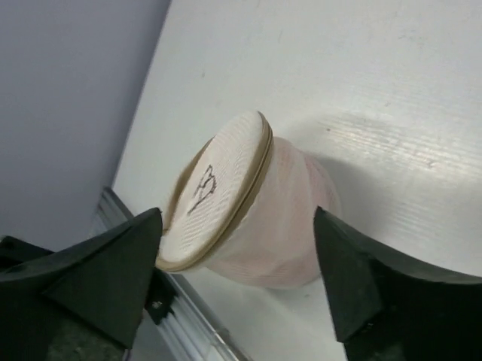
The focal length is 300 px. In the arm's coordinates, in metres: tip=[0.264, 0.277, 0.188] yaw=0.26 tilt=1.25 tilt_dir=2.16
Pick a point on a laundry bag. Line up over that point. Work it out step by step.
Laundry bag: at (246, 197)
Going straight down, the gripper lands at: (377, 232)
Offset right in the image ≈ -0.024 m
Offset up in the image ≈ 0.017 m
Image right, in the arm's axes = (cos(yaw), sin(yaw)) = (cos(0.26), sin(0.26)) = (0.966, 0.257)
Image up, in the arm's axes = (-sin(yaw), cos(yaw)) = (-0.257, 0.966)
Move = offset right * image right + offset up * image up = -0.024 * (0.966, 0.257) + 0.017 * (-0.257, 0.966) = (-0.028, 0.010) m
New position = tip + move = (0.264, 0.277) + (-0.028, 0.010) = (0.236, 0.287) m
Length of the move = sqrt((-0.028)^2 + 0.010^2) = 0.030 m
Lined up already (within 0.02 m)? 0.030 >= 0.02, so no
